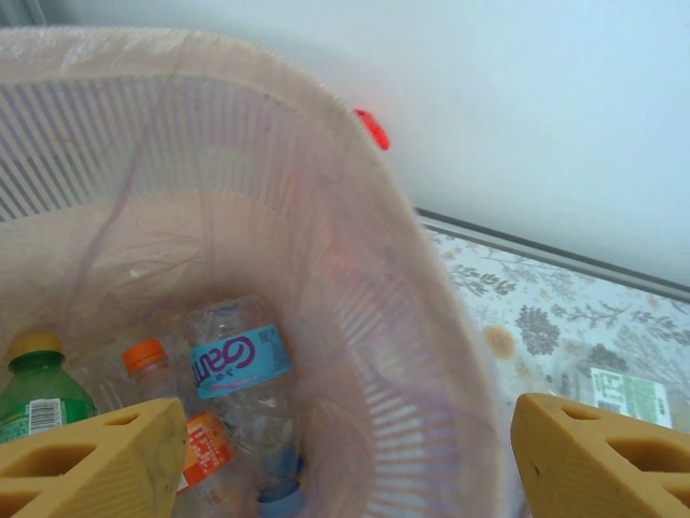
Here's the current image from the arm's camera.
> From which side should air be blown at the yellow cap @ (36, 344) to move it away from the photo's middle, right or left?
right
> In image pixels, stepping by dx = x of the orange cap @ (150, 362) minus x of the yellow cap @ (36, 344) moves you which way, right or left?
right
